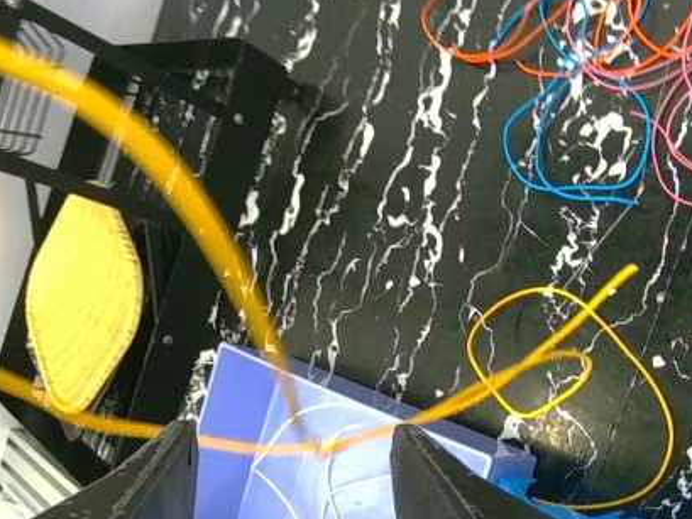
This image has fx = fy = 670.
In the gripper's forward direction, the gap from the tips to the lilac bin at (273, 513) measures 16 cm.
